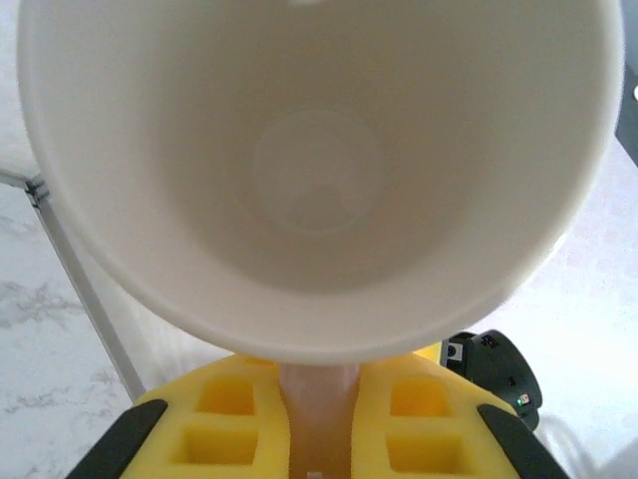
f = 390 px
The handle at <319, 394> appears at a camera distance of 6.6 cm.
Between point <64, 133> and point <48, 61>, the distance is 1.2 cm.
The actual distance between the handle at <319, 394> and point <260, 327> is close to 1.9 cm.
